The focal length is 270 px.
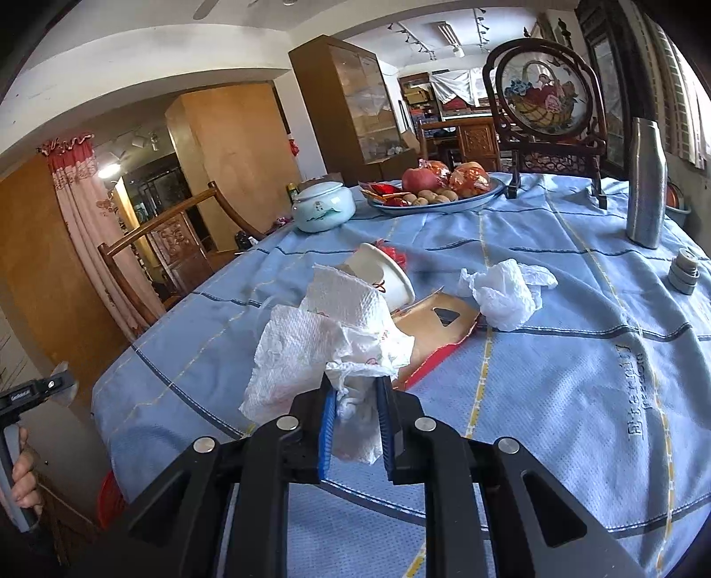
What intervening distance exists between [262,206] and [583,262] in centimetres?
233.2

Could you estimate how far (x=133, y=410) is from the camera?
0.720 ft

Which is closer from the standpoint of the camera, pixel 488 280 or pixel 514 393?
pixel 514 393

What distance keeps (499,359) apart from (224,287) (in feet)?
1.425

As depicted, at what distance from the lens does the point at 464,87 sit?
3383 mm

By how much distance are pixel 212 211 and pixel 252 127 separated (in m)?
0.828

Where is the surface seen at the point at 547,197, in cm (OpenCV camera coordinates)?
(39.7, -22.2, 44.0)

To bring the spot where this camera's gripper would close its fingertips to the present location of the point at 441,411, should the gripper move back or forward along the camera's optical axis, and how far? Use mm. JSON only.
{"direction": "forward", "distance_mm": 38}

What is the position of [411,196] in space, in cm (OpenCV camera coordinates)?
(11.0, -21.6, 52.0)

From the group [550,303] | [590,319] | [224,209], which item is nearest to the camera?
[590,319]

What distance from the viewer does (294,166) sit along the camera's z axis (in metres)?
2.411

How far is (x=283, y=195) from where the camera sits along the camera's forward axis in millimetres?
2345

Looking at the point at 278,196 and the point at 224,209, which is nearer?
the point at 224,209

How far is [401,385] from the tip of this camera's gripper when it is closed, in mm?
67

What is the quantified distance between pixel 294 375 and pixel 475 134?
1280 mm

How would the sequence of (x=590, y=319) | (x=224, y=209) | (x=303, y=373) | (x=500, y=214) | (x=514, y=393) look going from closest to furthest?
(x=303, y=373)
(x=514, y=393)
(x=590, y=319)
(x=500, y=214)
(x=224, y=209)

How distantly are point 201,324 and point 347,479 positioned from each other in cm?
32.3

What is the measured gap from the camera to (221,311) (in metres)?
0.376

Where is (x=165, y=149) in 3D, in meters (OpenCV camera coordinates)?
(-2.488, -2.003, 2.486)

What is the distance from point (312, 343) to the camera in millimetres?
140

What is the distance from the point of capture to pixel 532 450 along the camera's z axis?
0.121m

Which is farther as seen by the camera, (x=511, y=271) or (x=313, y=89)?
(x=313, y=89)

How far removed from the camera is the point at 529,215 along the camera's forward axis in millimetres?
383

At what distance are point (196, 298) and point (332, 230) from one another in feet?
0.976

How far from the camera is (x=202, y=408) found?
22.0 cm

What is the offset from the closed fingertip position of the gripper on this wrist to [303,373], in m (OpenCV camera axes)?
(-0.029, -0.001, 0.006)

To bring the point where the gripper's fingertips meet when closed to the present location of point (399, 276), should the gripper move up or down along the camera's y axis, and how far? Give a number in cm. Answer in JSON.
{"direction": "up", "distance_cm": 5.7}
